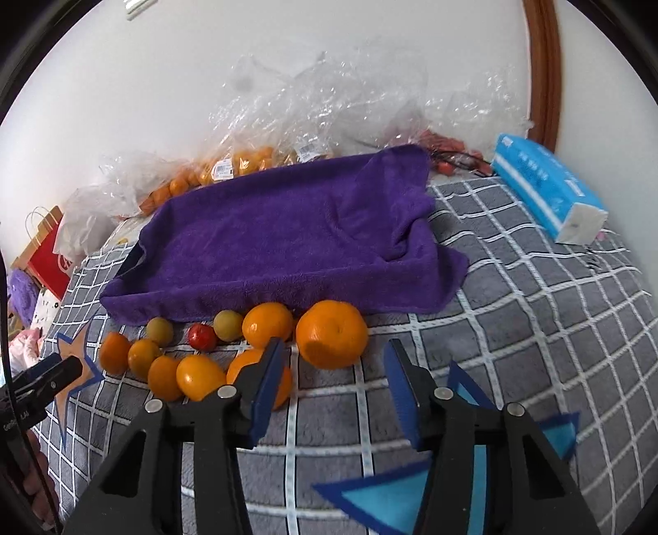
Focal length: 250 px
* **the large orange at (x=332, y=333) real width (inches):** 1.7
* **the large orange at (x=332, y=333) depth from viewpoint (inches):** 5.5
